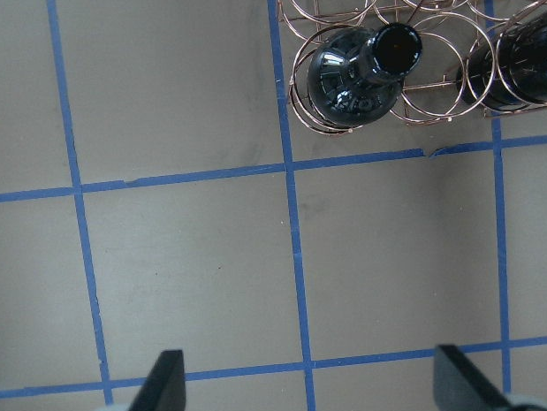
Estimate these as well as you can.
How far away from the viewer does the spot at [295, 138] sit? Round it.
About 18 in.

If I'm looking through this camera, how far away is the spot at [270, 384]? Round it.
About 20 in.

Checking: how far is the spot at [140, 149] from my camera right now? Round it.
About 18 in.

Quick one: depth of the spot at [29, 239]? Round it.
About 19 in.

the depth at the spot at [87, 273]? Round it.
About 19 in.

